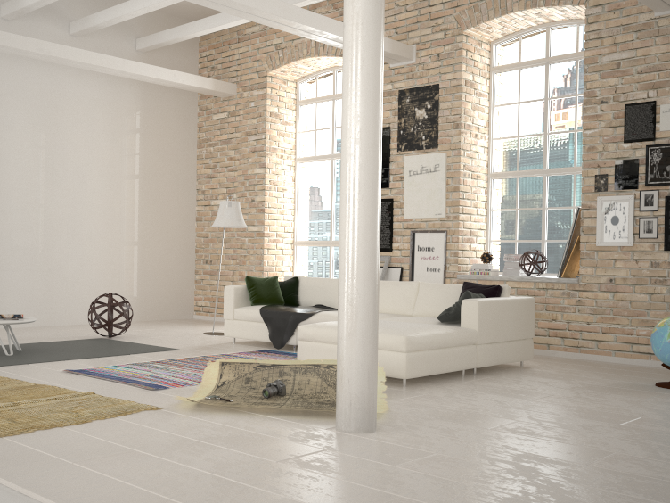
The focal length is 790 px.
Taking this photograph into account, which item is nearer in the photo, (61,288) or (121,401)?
(121,401)

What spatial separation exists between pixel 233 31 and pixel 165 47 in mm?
1096

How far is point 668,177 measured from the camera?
8.24 meters

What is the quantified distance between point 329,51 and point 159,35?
2.53m

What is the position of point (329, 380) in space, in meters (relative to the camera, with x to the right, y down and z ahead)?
(-0.05, 0.96, 5.97)

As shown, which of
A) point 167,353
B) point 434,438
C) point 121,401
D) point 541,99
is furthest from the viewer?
point 541,99

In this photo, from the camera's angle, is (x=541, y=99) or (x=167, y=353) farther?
(x=541, y=99)

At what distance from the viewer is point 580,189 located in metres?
9.52

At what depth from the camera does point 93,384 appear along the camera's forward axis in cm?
594

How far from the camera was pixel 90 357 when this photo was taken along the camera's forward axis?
294 inches

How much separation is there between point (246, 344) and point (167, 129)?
461 centimetres

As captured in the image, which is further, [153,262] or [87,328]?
[153,262]

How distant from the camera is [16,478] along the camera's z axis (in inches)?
133

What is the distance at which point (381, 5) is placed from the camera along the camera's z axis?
469 cm

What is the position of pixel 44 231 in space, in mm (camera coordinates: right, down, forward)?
(-3997, -279, 10554)

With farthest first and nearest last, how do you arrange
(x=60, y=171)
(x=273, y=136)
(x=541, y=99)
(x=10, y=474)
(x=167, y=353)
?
(x=273, y=136), (x=60, y=171), (x=541, y=99), (x=167, y=353), (x=10, y=474)

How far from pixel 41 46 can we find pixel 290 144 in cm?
403

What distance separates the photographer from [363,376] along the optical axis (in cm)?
463

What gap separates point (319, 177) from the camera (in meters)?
12.0

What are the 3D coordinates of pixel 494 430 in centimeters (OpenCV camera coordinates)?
(94, 107, 489)

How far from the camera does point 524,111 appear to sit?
9.96 m

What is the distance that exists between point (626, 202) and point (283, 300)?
12.3 ft

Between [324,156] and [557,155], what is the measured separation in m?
3.50
